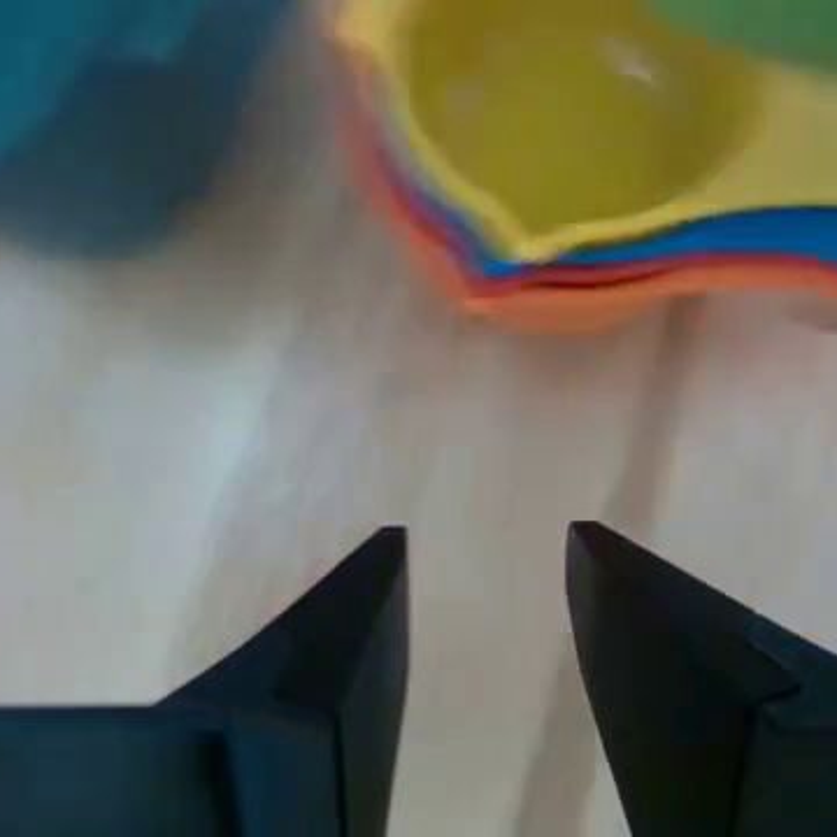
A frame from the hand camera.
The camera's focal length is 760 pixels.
What's the move from fingertips to the yellow measuring cup near (591, 129), per gripper axis in m? Round it. right: 0.03, up: 0.06 and forward: 0.07
